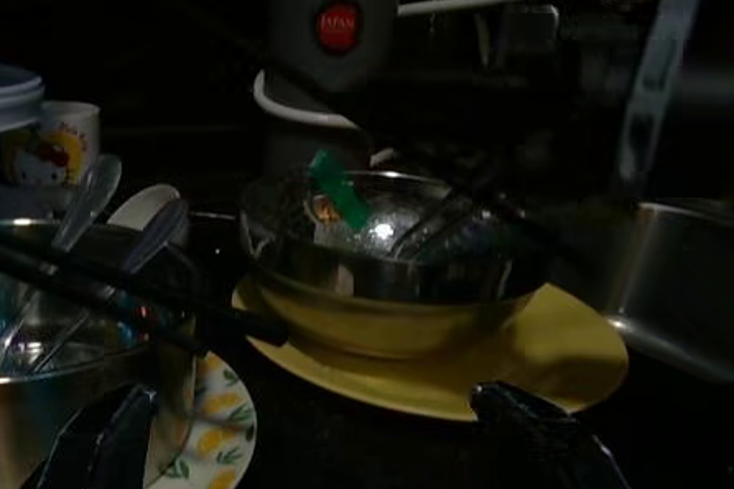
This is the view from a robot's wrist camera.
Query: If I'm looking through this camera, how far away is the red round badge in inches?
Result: The distance from the camera to the red round badge is 22.6 inches.
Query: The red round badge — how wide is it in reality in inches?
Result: The red round badge measures 1.5 inches across.
